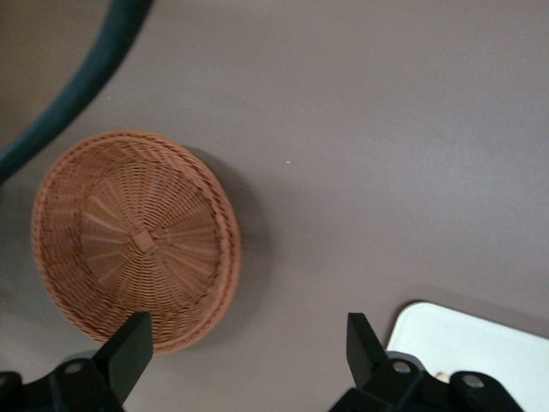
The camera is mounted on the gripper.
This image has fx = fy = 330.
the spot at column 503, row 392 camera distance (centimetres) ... 9
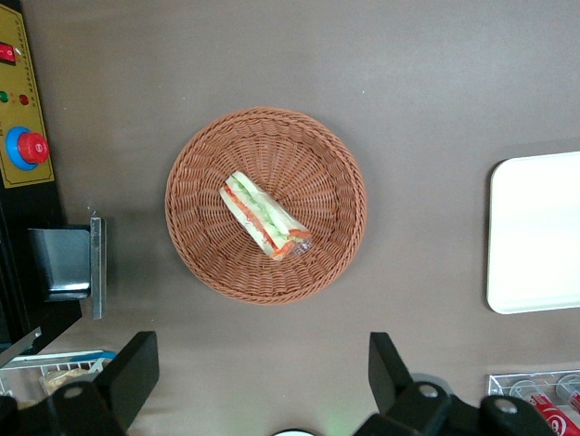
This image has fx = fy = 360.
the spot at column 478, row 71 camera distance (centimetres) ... 52
